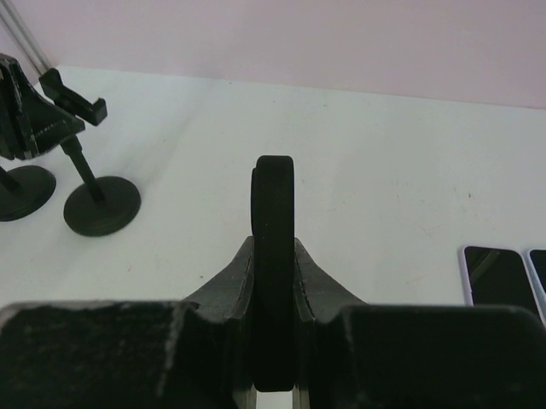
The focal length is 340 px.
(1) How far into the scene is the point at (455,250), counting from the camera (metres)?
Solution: It's roughly 0.445 m from the lens.
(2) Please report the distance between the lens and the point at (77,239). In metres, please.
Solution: Around 0.495 m.
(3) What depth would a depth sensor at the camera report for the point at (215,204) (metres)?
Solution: 0.520 m from the camera.
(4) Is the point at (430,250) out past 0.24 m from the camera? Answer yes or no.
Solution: Yes.
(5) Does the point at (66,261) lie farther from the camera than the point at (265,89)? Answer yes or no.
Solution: No.
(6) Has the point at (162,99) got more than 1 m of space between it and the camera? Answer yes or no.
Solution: No.
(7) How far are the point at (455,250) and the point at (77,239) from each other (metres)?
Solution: My estimate is 0.540 m.
